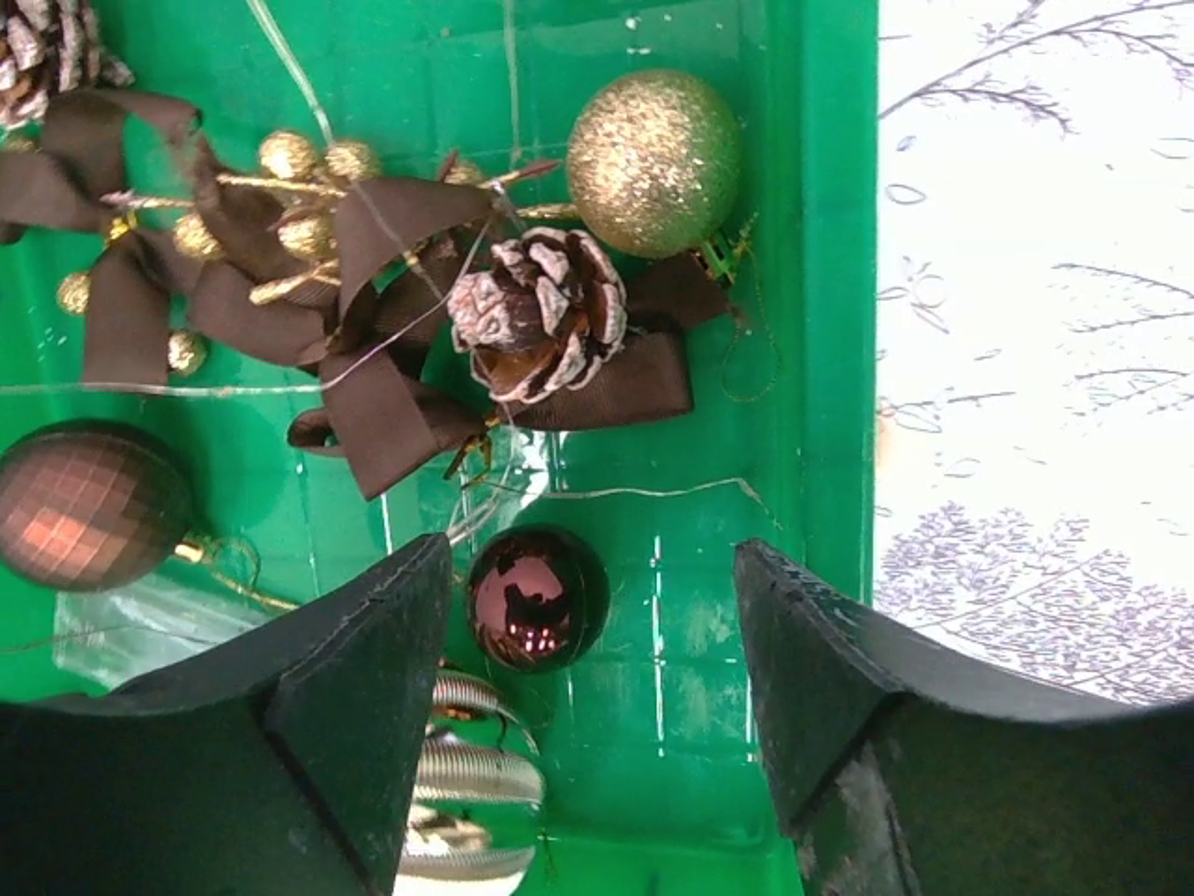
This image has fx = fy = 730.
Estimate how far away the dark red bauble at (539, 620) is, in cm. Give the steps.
Real size ≈ 3.6 cm
Edges: (539, 527), (539, 671)
Size in the image = 671 - 527 = 144 px
Depth = focal length * real size / size in the image = 730 * 3.6 / 144 = 18.2 cm
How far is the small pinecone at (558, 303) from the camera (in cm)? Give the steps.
Real size ≈ 3.7 cm
Edges: (472, 357), (613, 269)
Size in the image = sqrt((613 - 472)^2 + (357 - 269)^2) = 166 px
Depth = focal length * real size / size in the image = 730 * 3.7 / 166 = 16.3 cm
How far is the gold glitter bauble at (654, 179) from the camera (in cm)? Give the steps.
Real size ≈ 3.7 cm
Edges: (654, 71), (654, 258)
Size in the image = 258 - 71 = 187 px
Depth = focal length * real size / size in the image = 730 * 3.7 / 187 = 14.4 cm
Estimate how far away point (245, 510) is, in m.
0.225
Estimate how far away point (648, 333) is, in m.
0.177
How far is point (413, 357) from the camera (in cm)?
18.9
